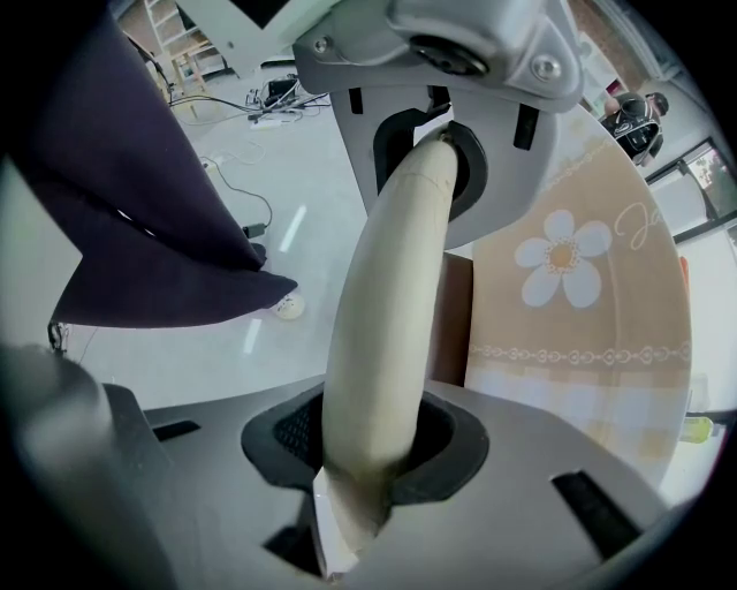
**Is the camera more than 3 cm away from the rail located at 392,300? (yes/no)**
yes

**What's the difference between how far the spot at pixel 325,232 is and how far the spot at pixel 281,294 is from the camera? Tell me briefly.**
14.1 cm more distance.

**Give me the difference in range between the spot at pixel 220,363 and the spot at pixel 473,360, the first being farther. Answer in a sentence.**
The spot at pixel 220,363 sits 26.4 cm further back.

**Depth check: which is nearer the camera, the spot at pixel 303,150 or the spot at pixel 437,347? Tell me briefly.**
the spot at pixel 437,347

